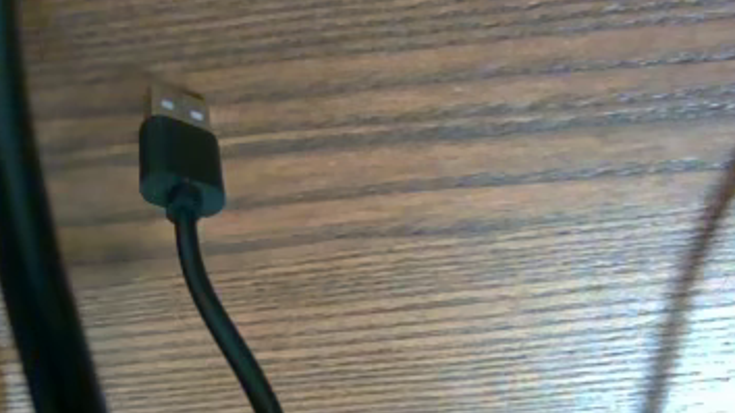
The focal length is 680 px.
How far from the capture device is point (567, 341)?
0.474ft

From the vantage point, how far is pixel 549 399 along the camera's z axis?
0.15 m

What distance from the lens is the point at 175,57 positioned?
0.13 m

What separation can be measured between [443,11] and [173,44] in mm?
53

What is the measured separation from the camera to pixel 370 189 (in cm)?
13.9

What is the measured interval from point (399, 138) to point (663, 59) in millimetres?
52

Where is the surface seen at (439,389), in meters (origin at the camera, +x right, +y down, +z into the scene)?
(0.015, 0.040, 0.145)

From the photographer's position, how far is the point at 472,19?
0.442 ft

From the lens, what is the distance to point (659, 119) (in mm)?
138

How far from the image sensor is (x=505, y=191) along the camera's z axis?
140mm

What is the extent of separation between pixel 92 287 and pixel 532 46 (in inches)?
4.04

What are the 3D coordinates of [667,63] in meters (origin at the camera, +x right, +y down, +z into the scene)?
(0.057, -0.027, 0.137)

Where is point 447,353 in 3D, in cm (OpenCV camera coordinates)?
(1.7, 3.2, 14.4)

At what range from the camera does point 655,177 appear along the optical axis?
14.0 cm

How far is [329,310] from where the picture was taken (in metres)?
0.14

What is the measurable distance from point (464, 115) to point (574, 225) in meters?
0.03
